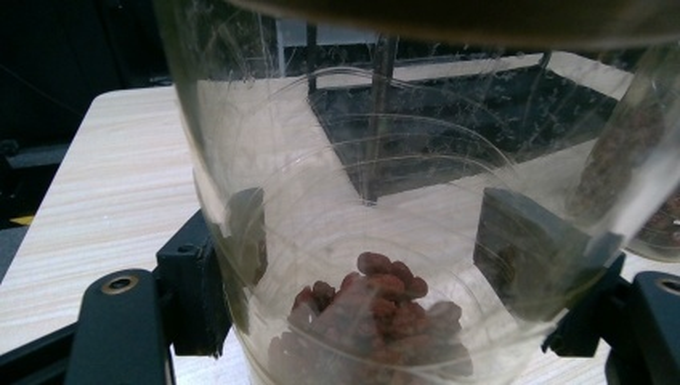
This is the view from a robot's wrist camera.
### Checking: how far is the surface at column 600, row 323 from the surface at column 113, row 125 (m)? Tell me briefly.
It's about 0.434 m.

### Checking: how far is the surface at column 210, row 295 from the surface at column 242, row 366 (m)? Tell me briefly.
It's about 0.122 m.

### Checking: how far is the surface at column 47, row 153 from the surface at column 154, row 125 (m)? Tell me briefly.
It's about 1.464 m.

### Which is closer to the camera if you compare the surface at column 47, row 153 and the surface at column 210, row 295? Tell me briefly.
It looks like the surface at column 210, row 295 is nearer.

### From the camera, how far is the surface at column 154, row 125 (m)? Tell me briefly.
It's roughly 0.373 m from the lens.

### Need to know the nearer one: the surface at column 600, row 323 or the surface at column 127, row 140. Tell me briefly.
That's the surface at column 600, row 323.

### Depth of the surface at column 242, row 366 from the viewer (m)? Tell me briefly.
Around 0.175 m.

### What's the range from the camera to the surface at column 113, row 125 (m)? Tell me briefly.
Estimated at 0.371 m.

